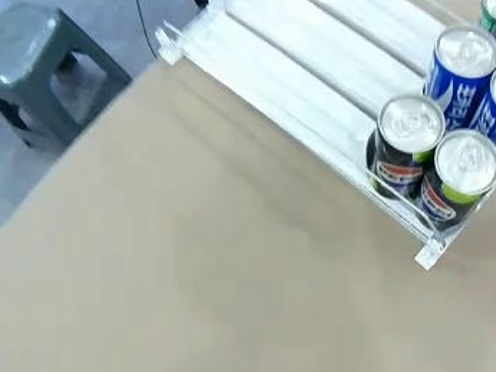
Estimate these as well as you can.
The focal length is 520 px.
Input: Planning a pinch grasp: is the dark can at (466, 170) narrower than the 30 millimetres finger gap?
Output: No
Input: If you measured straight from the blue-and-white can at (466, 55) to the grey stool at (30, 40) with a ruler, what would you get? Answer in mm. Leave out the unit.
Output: 1215
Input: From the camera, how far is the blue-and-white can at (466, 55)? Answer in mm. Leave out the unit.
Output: 373
